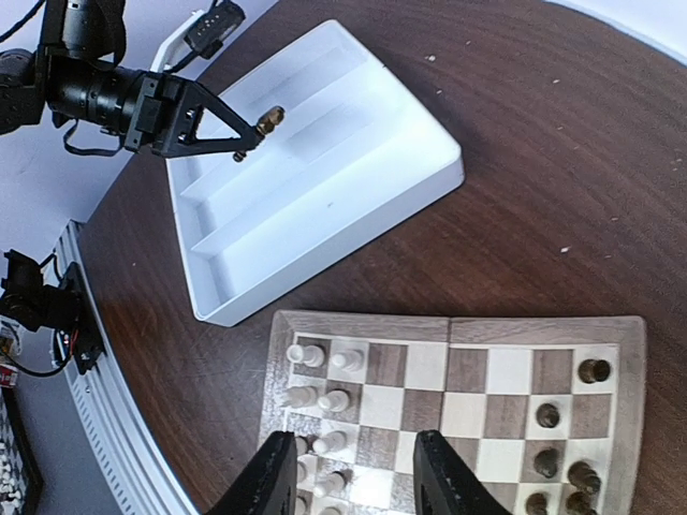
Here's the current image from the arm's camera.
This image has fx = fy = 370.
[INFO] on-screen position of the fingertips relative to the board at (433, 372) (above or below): below
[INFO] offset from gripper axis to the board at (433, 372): right: 2.2 in, down: 3.2 in
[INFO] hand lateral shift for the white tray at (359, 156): right: 0.3 in
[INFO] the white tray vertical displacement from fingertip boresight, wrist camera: up: 1.4 in
